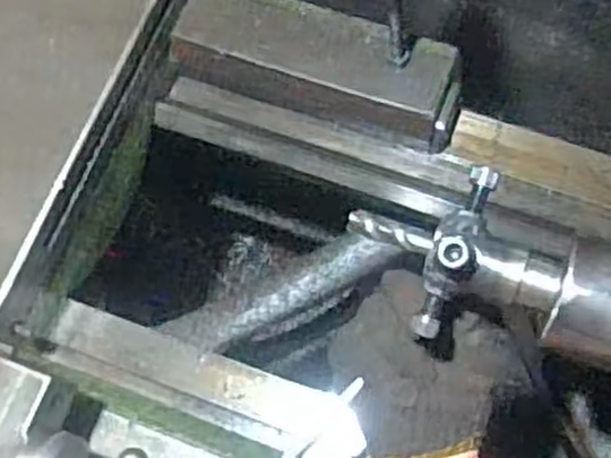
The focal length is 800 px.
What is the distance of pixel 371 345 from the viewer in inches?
21.28

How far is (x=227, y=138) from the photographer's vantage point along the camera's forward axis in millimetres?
794

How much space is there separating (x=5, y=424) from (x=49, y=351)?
18.0 centimetres

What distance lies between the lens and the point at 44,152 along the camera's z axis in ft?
2.26

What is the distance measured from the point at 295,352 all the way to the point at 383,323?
33.7cm

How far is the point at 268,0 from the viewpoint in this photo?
765 millimetres

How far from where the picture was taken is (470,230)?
1.533 feet

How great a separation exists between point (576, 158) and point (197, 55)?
1.201ft

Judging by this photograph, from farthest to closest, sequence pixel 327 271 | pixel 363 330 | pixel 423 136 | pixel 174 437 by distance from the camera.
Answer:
pixel 327 271 > pixel 423 136 > pixel 174 437 > pixel 363 330

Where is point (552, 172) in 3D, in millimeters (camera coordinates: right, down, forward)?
(230, -52, 725)

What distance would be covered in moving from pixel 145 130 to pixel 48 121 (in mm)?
109

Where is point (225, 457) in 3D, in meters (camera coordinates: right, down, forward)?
(-0.061, 0.181, 0.645)

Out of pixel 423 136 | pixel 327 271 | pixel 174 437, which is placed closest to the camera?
pixel 174 437

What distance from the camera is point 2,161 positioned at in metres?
0.69

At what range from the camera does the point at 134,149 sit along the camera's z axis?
77.8 centimetres

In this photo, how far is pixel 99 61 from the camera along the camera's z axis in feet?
2.33

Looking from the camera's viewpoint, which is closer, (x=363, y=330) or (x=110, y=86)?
(x=363, y=330)

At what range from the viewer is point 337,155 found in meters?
0.77

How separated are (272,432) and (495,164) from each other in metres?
0.31

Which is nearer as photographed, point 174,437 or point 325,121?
point 174,437

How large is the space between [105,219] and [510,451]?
1.527ft

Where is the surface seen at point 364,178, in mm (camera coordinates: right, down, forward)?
(58, -48, 767)
